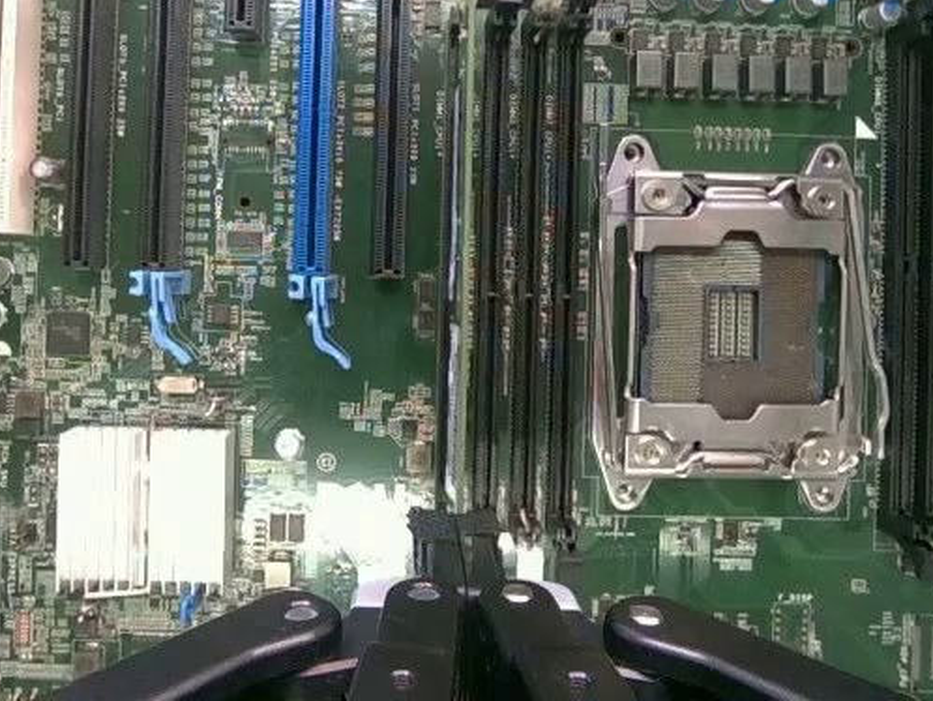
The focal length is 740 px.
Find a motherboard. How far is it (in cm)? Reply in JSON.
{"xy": [538, 165], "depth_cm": 20.5}
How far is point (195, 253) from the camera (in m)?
0.205
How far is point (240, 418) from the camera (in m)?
0.204
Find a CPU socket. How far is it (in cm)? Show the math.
Location: (733, 325)
Edge pixels: (738, 476), (741, 172)
Size in the image = sqrt((741 - 738)^2 + (476 - 172)^2) = 304 px
Real size: about 8.4 cm
Depth = focal length * real size / size in the image = 740 * 8.4 / 304 = 20.4 cm
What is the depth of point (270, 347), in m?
0.205
